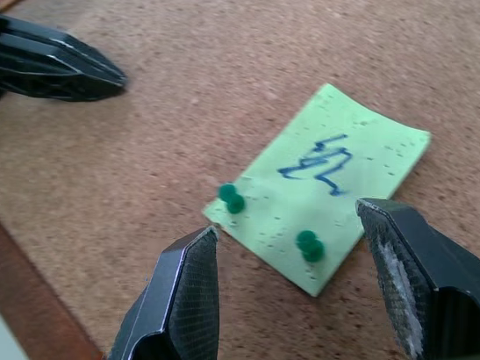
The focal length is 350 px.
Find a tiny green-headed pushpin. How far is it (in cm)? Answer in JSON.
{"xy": [235, 202], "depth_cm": 12.8}
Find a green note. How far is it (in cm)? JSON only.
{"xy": [340, 153], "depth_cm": 13.6}
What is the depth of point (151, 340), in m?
0.063
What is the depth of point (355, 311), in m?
0.109
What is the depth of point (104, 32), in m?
0.203
